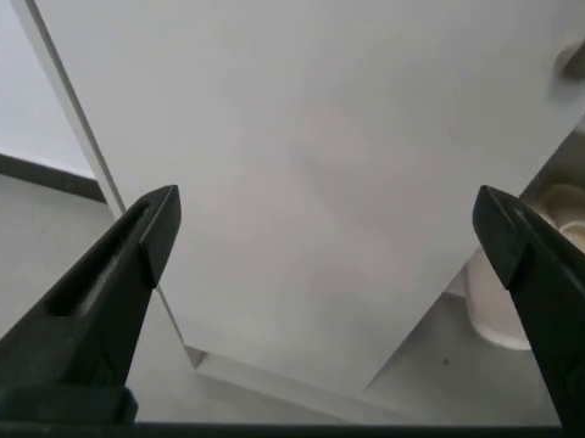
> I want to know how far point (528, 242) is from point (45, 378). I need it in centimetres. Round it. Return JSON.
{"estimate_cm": 10}
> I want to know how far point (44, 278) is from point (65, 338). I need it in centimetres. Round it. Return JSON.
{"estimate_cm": 76}
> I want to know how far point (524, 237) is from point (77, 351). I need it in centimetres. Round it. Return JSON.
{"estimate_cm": 10}
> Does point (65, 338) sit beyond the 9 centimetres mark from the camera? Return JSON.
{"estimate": false}
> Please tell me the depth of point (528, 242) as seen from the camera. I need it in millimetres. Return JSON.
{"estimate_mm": 95}
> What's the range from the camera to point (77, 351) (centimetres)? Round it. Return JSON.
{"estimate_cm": 7}
